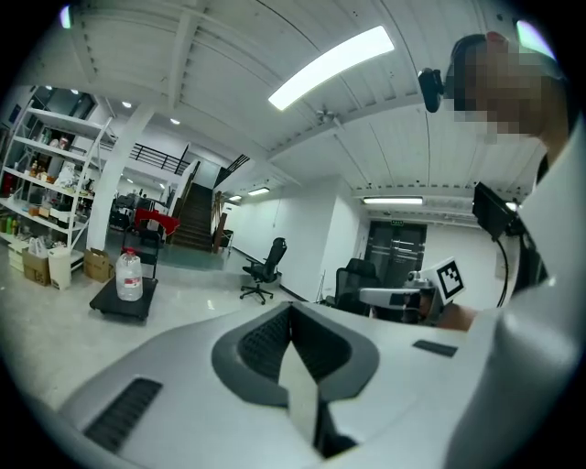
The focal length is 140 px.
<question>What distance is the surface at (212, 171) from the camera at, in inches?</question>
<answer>310.1 in</answer>
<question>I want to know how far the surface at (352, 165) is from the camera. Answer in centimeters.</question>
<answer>233.2 cm</answer>
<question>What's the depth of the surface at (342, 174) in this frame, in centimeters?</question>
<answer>273.4 cm</answer>
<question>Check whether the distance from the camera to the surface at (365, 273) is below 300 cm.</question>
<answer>yep</answer>
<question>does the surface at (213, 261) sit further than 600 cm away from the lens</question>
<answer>nope</answer>
